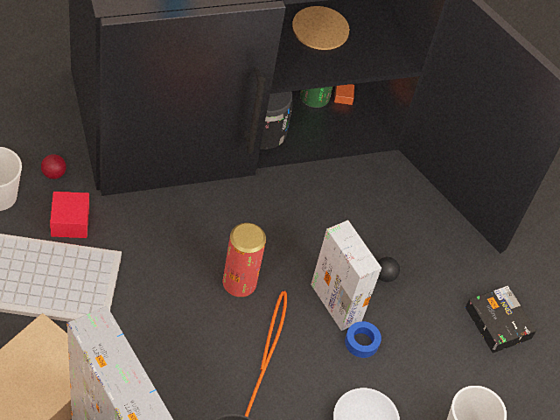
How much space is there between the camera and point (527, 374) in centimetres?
176.1

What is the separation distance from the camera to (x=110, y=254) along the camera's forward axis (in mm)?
1771

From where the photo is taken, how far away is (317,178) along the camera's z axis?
75.89 inches

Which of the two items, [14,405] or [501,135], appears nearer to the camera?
[14,405]

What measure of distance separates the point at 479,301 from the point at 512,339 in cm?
7.9

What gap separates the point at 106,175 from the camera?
1806 mm

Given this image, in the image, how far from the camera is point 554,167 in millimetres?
2008

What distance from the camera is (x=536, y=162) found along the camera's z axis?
1.702m

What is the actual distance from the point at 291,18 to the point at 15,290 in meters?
0.613

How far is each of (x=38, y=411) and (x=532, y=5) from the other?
4.141 feet

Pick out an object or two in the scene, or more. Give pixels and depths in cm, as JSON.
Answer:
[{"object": "ball", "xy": [53, 166], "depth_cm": 182.9}, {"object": "can", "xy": [243, 259], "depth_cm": 168.4}]

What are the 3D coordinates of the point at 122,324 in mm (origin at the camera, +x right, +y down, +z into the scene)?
(-237, 172, 1723)

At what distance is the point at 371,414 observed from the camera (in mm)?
1684

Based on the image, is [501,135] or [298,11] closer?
[501,135]

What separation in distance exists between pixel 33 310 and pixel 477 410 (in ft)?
2.184

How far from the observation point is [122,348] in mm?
1382

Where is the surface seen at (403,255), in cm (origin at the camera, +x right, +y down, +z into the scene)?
(20.1, 7.4, 185.9)
